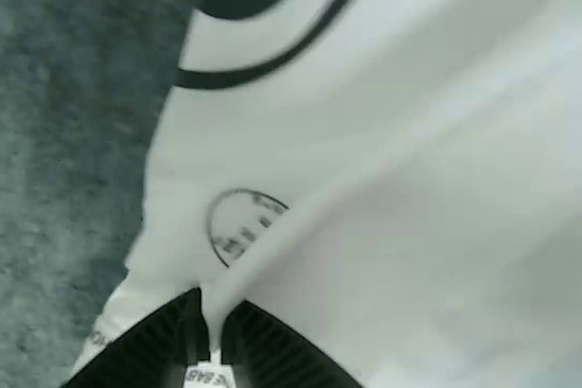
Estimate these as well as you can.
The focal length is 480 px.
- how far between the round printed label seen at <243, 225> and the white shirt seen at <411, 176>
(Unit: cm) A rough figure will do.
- 5 cm
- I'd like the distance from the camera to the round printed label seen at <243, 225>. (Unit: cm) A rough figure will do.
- 15 cm
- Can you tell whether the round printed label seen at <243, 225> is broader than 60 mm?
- no
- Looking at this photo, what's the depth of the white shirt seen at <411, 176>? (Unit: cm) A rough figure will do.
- 14 cm
